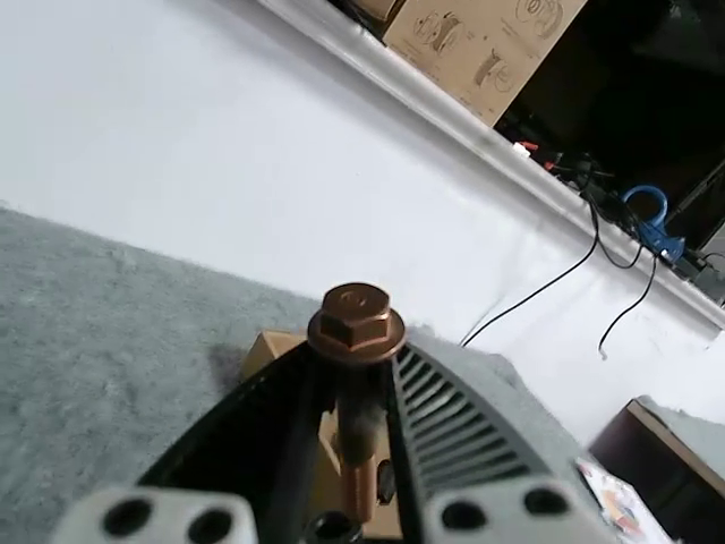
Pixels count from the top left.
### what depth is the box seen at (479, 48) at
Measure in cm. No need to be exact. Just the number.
55

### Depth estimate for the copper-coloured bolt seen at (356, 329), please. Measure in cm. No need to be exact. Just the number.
11

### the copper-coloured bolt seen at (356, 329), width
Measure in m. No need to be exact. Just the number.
0.02

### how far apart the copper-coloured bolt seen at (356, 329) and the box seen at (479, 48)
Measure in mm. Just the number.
517

